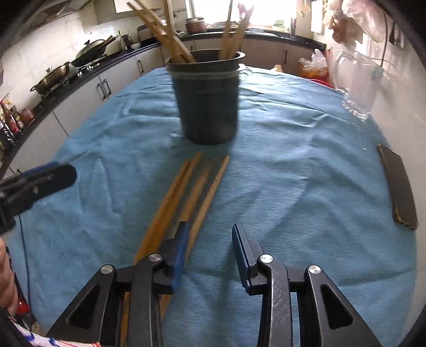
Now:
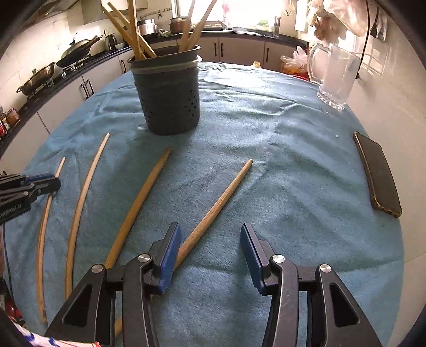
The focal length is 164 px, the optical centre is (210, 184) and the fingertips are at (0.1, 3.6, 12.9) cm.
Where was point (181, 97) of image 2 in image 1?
[223, 106]
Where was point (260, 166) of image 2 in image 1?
[301, 182]
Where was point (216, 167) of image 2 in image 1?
[260, 182]
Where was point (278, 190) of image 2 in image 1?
[318, 207]
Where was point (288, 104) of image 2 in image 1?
[319, 115]
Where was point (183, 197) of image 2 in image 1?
[231, 213]
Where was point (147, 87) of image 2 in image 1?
[187, 93]
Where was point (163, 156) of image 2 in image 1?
[205, 168]
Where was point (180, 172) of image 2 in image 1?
[225, 186]
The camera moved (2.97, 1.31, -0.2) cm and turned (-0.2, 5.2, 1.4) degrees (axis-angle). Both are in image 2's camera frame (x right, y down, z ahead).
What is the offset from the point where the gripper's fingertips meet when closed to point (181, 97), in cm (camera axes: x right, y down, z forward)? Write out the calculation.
Same point in image 1: (223, 106)
Lens distortion: too large to triangulate
Depth by eye ≈ 15.6 cm
Right of the camera ≈ -3.0 cm
Down from the camera ≈ -9.3 cm
Offset = (right, down, depth) - fingertips = (-3.0, -9.3, 15.6) - (0.1, 3.6, 12.9) = (-3.1, -12.9, 2.7) cm
Between the fingers? no
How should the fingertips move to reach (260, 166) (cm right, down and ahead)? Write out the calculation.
Same point in image 1: (301, 182)
Lens distortion: too large to triangulate
Depth by eye ≈ 16.3 cm
Right of the camera ≈ 5.2 cm
Down from the camera ≈ -1.8 cm
Offset = (right, down, depth) - fingertips = (5.2, -1.8, 16.3) - (0.1, 3.6, 12.9) = (5.1, -5.4, 3.4) cm
Between the fingers? no
